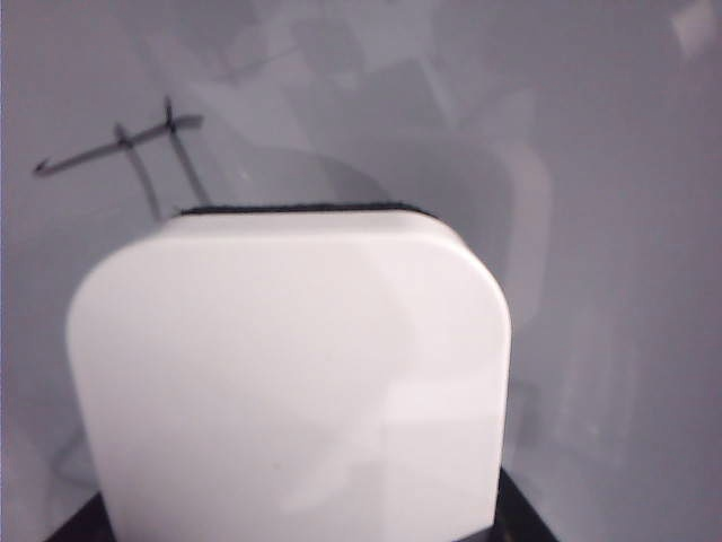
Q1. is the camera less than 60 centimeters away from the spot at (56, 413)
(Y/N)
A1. Y

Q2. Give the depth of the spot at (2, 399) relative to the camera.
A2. Approximately 26.0 centimeters.

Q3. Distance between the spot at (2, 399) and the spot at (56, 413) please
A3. 2.8 centimeters or so.

